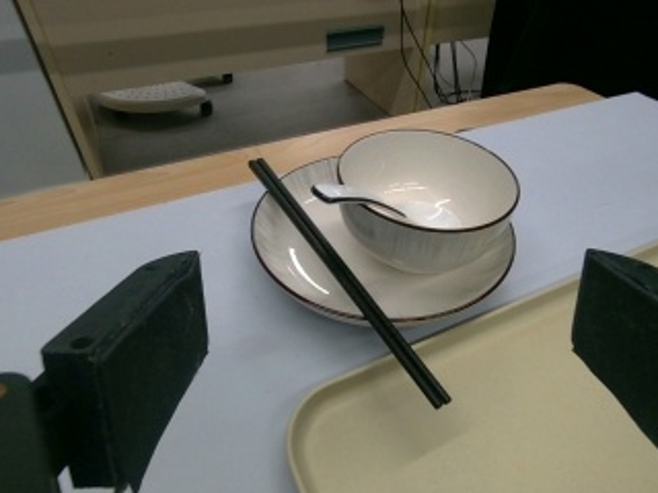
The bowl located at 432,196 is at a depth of 32.5 cm.
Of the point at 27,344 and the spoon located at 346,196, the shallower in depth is the spoon located at 346,196.
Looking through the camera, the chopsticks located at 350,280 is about 25.6 cm away.
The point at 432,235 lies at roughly 24.2 cm from the camera.
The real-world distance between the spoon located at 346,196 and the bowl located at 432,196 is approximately 11.2 cm.
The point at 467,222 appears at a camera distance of 31.0 cm.
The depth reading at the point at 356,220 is 26.3 cm.
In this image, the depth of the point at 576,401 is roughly 23.8 cm.
